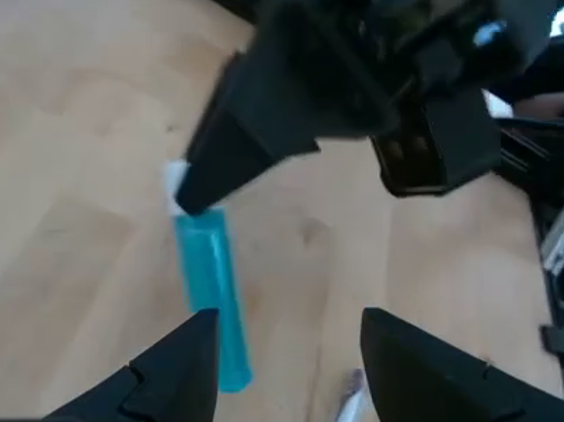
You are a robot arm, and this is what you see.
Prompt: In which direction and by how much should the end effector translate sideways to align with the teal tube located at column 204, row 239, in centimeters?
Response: 2.6 centimetres to the left

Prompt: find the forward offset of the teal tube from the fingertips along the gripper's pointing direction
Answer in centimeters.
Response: roughly 6.0 centimetres

